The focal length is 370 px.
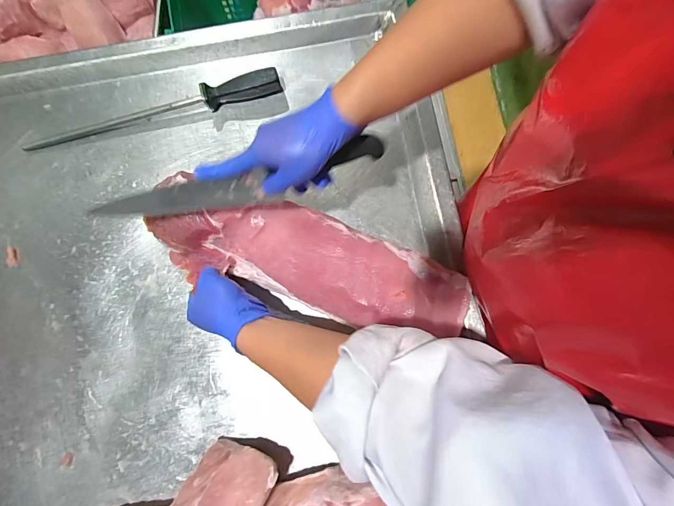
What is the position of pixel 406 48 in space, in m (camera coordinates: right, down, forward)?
(0.060, -0.177, 0.323)

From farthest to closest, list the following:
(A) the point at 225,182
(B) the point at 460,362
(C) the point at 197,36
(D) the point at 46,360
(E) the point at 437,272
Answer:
(C) the point at 197,36
(D) the point at 46,360
(E) the point at 437,272
(A) the point at 225,182
(B) the point at 460,362

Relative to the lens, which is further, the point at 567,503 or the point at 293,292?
the point at 293,292

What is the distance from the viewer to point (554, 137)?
0.870ft

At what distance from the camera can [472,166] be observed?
1.45 m

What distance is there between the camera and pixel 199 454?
50.5 centimetres

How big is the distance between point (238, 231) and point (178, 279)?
132mm

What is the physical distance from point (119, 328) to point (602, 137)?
599 mm

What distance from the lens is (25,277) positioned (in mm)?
558

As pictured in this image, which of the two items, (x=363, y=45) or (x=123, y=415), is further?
(x=363, y=45)

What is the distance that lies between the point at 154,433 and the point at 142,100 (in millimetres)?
512

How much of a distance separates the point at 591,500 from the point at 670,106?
18.8cm

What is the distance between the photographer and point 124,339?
53.9cm

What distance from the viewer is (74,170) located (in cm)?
58.5

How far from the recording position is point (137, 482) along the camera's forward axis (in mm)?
498

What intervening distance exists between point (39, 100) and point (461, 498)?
0.78m

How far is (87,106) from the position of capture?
1.972 feet

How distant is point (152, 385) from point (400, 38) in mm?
527

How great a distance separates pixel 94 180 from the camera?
0.58m

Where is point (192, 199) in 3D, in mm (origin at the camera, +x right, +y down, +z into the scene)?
(-171, -64, 443)

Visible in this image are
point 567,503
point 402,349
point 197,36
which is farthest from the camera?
point 197,36

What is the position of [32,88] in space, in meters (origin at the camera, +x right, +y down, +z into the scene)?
(-0.496, -0.268, 0.607)

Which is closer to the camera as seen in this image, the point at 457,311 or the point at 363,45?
the point at 457,311
